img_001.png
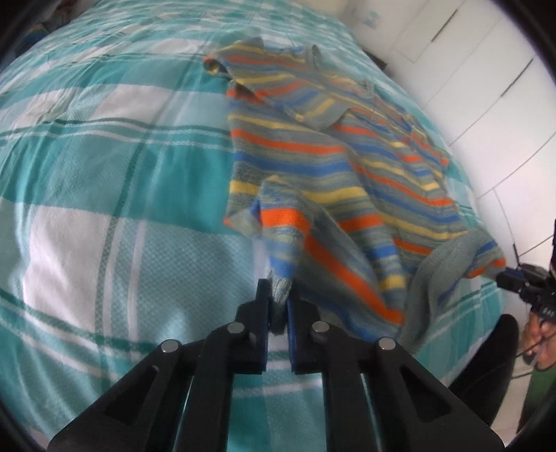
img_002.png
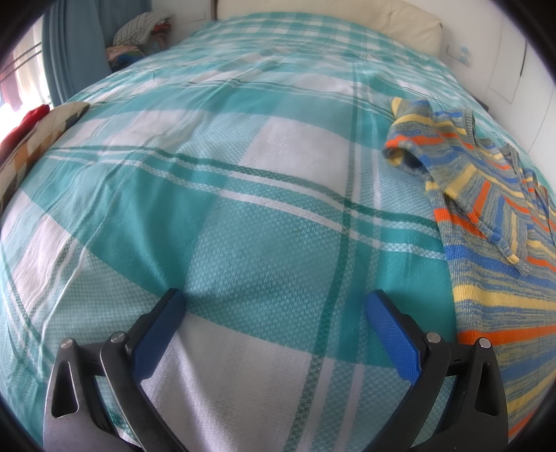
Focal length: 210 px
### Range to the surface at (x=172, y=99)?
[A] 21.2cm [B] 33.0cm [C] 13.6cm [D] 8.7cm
[A] 21.2cm

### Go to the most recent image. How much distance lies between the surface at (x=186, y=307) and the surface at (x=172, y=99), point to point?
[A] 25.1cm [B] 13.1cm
[A] 25.1cm

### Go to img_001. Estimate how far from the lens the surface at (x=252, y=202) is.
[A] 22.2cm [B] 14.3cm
[B] 14.3cm

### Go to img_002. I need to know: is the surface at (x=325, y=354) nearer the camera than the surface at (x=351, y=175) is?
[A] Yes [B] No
[A] Yes

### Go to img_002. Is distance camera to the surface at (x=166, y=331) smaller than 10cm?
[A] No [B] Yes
[B] Yes

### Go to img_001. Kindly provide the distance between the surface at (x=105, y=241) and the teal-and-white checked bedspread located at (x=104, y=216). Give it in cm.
1.9cm

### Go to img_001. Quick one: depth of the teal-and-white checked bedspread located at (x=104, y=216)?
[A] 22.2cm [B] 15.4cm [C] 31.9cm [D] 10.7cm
[D] 10.7cm

